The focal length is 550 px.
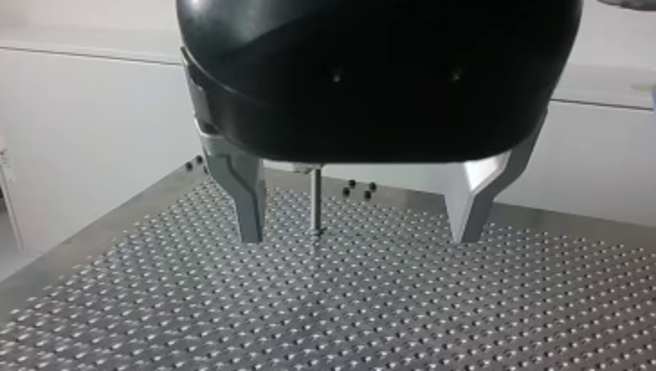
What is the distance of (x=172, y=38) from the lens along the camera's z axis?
1.50 m

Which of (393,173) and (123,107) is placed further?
(123,107)

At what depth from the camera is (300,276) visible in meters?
0.55

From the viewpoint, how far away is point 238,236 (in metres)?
0.62

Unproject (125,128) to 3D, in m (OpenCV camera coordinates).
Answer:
(-0.534, -0.149, 1.442)

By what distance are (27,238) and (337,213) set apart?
147.2cm

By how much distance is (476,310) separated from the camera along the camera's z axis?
507 mm

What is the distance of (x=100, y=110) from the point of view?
144.5 cm

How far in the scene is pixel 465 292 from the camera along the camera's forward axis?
20.99 inches

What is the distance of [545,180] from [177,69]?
867 mm

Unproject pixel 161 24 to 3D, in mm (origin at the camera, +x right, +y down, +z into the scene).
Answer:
(-475, -458, 1577)

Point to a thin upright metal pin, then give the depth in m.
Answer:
[316,202], 0.615 m

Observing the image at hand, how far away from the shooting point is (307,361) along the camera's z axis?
43.7cm

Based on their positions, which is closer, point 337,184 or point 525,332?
point 525,332

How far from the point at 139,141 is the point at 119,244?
909mm

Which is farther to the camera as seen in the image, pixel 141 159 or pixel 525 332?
pixel 141 159

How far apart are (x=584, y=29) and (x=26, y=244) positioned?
5.672ft

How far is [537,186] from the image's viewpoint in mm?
1155
